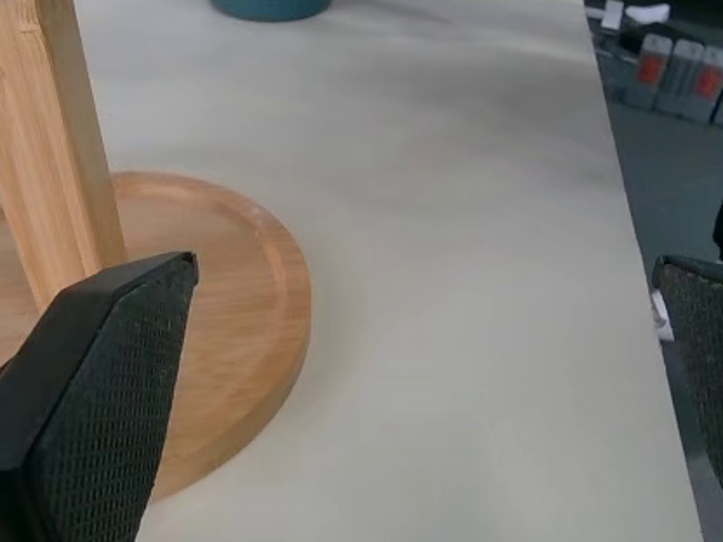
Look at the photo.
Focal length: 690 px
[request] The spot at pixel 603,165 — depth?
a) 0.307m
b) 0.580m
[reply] a
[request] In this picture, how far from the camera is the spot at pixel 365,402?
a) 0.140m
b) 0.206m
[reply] b
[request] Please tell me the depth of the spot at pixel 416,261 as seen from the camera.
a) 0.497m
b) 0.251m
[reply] b
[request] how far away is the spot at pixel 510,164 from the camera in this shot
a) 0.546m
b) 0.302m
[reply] b
